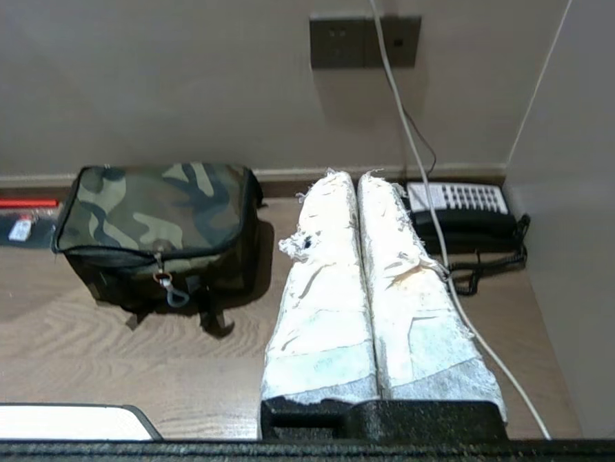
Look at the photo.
<question>Given the camouflage lid, is the shiny zip puller down or up from it in the picture? Answer in JSON.</question>
<answer>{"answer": "down"}</answer>
<question>Give the horizontal direction the camouflage lid has to move in to be centred in the image. Answer in JSON.</question>
<answer>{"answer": "right"}</answer>
<question>Given the location of the bag @ (156, 236), what camera-frame translation (left/right, up/down, forward/back) would bring the shiny zip puller @ (178, 297) to it? Answer in millimetres. Count right and up and forward as positive. Answer in JSON.</question>
<answer>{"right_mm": -17, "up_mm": 112, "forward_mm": -59}</answer>
<question>Is the measured width of the bag @ (156, 236) above 500 millimetres? Answer in JSON.</question>
<answer>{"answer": false}</answer>
